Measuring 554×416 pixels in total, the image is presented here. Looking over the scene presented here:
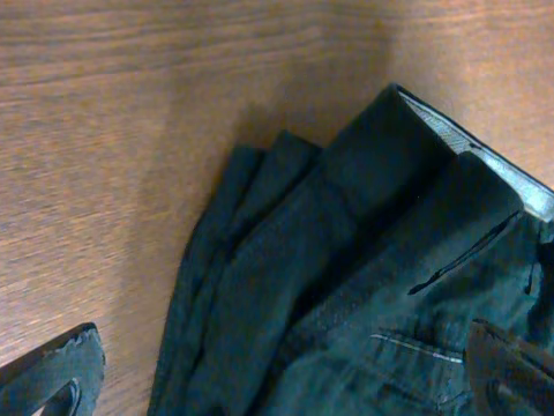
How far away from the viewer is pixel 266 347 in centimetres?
20.8

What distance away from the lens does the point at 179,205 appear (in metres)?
0.190

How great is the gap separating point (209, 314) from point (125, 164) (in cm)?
8.8

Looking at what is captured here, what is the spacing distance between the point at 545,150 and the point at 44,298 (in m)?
0.382

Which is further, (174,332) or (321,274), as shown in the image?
(321,274)

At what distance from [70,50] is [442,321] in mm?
281

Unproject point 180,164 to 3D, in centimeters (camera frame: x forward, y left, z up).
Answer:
(18.8, 4.8, 2.2)

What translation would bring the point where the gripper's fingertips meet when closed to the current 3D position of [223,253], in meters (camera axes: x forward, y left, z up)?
(0.105, 0.030, 0.010)

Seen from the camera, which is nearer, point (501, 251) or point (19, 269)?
point (19, 269)

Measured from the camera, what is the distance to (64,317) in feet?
0.565

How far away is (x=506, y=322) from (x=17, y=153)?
352 millimetres

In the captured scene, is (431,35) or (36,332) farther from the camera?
(431,35)

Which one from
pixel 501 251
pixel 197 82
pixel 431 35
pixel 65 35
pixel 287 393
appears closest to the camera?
pixel 65 35

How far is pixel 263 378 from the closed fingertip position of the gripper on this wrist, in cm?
13.3

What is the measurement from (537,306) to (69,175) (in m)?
0.368

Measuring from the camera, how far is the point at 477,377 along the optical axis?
8.8cm

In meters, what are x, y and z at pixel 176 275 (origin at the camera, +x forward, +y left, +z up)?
(0.192, 0.051, -0.034)

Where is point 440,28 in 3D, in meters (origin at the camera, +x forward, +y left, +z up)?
(0.254, -0.113, 0.124)

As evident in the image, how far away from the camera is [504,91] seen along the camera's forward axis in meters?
0.290

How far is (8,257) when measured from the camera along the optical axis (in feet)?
0.528

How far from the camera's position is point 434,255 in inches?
8.05

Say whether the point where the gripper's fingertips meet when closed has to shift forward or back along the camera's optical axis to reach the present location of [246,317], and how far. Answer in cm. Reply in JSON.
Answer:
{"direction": "forward", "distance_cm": 10.9}

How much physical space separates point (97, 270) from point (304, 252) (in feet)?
0.350

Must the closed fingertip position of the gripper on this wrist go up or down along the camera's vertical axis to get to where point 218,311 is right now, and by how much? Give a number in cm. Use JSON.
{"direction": "down", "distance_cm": 2.1}

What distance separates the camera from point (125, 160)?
177 mm

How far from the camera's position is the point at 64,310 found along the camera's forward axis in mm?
172

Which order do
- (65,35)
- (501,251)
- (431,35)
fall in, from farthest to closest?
(501,251) → (431,35) → (65,35)
